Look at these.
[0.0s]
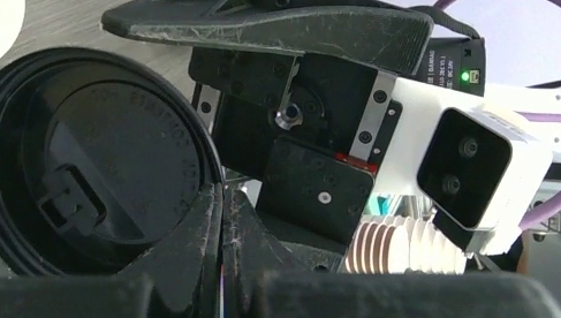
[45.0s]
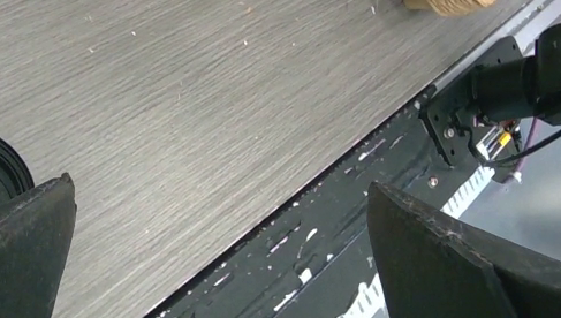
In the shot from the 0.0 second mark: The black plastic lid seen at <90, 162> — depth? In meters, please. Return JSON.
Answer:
{"estimate_m": 0.17}
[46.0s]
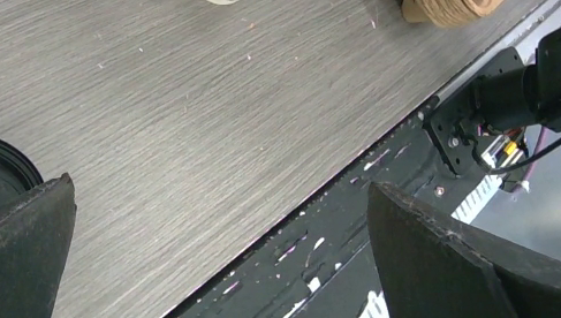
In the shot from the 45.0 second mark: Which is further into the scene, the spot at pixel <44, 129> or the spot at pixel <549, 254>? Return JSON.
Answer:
{"estimate": "spot at pixel <549, 254>"}
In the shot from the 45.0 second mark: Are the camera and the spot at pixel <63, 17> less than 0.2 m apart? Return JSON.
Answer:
{"estimate": false}
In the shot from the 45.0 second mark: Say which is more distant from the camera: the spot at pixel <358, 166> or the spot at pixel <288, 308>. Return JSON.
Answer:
{"estimate": "spot at pixel <358, 166>"}
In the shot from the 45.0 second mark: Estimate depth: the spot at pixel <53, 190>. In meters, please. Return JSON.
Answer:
{"estimate_m": 0.13}
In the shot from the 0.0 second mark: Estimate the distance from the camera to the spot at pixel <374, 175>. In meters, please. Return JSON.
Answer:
{"estimate_m": 0.23}
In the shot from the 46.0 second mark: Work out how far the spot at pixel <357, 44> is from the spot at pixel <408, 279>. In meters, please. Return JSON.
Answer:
{"estimate_m": 0.40}
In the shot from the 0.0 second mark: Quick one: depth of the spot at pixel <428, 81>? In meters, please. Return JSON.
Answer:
{"estimate_m": 0.27}
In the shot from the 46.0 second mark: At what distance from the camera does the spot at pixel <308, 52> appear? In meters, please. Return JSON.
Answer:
{"estimate_m": 0.45}
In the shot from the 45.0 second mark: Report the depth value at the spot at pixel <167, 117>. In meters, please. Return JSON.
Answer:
{"estimate_m": 0.36}
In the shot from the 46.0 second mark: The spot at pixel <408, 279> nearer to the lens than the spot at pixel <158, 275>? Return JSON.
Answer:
{"estimate": true}
